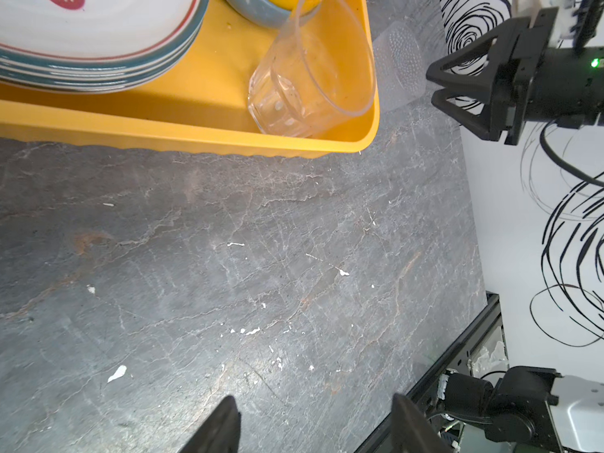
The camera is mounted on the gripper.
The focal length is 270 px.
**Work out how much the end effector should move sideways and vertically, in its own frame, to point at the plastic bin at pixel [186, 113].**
You'd move 9.9 centimeters left and 8.1 centimeters up.

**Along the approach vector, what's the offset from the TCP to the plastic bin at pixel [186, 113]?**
Something like 17.7 centimeters.

